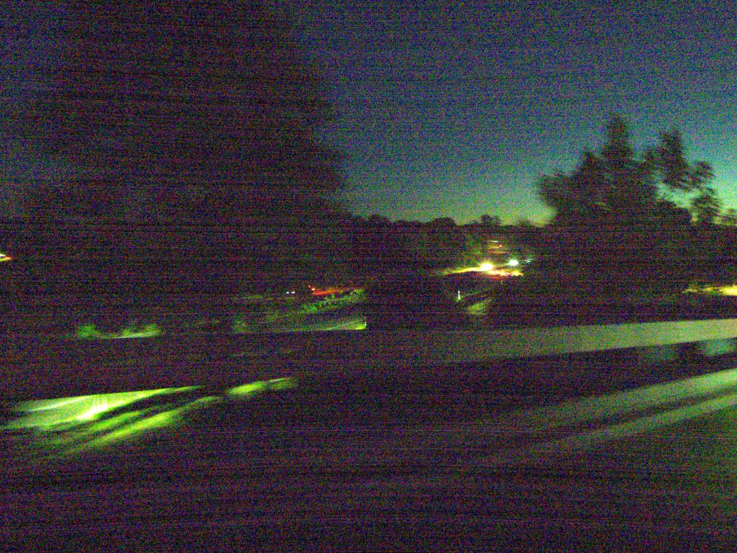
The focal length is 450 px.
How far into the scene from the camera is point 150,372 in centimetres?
2608

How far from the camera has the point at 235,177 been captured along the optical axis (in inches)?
413

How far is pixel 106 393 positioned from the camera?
5.29 feet

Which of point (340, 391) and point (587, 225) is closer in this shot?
point (340, 391)

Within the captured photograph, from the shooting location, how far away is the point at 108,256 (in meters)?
10.7

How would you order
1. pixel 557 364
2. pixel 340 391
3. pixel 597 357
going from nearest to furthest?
pixel 340 391, pixel 557 364, pixel 597 357

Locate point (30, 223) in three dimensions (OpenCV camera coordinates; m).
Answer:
(-7.73, -1.15, 10.79)

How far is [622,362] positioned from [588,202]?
9315 millimetres

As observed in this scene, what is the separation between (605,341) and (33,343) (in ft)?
41.9

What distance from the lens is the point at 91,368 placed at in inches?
1059

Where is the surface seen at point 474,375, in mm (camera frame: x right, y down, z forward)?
(615, 552, 2589)

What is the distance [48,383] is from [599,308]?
1180 centimetres

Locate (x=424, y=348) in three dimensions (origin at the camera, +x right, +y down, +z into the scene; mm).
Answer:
(2087, 2551, 16540)

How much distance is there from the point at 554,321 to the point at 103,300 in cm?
1287

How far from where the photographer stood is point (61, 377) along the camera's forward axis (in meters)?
8.34

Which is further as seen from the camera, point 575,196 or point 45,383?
point 575,196

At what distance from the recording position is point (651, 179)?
9837 millimetres

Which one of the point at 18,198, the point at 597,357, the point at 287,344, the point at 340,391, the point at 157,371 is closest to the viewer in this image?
the point at 340,391

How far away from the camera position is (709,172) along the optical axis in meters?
10.6

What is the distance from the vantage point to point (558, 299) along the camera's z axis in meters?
12.0

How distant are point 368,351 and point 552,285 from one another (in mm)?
6413

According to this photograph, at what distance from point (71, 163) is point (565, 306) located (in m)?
13.6

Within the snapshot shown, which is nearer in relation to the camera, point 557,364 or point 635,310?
point 557,364
